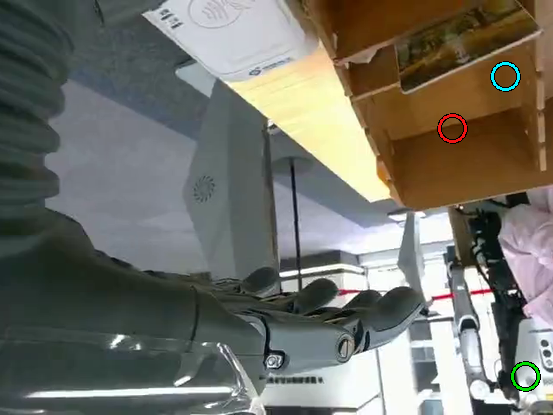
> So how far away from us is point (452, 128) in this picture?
0.27 m
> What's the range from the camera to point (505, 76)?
0.23 m
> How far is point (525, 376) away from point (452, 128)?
1.76 m
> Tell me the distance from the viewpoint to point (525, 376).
1.52 m
